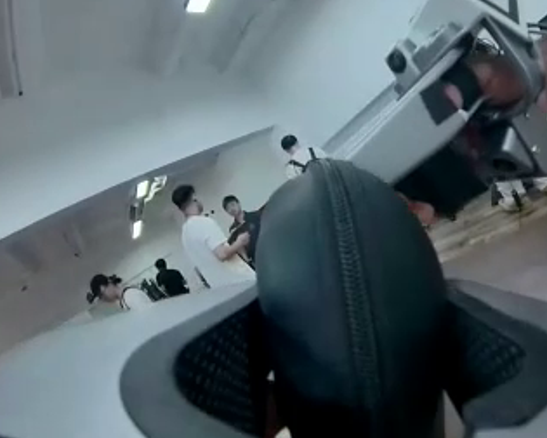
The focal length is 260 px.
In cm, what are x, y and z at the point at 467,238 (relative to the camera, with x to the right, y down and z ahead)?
(156.8, 24.7, 181.3)

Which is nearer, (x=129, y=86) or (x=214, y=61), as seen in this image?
(x=129, y=86)

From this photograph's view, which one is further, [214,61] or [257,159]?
[257,159]

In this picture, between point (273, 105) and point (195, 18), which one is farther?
point (273, 105)

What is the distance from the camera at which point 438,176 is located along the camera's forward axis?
5.79 inches

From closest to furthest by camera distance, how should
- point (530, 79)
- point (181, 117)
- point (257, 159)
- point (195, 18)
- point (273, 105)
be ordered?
point (530, 79)
point (195, 18)
point (181, 117)
point (273, 105)
point (257, 159)

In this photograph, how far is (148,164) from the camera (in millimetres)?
2545

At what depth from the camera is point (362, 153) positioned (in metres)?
0.125

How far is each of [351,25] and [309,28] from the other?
55.6 cm

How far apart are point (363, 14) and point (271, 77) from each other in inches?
60.31

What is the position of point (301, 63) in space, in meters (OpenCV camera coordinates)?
(0.268, -1.919, 2.889)

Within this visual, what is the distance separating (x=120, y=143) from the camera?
2.457 meters

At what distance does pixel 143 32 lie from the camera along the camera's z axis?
2.337 meters

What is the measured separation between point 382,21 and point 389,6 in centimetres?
18.4

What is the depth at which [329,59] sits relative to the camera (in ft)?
8.661

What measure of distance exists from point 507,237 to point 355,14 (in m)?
2.881

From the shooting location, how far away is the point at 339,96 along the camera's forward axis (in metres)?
2.809

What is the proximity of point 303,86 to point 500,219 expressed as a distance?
8.889 feet

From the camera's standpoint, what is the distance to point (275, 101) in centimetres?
344.1

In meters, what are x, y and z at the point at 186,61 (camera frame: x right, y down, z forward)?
(-1.212, -1.913, 3.013)

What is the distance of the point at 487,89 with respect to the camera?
0.103 meters

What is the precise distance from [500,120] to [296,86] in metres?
3.413

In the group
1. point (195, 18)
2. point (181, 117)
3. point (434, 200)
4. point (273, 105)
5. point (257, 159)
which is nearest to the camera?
point (434, 200)
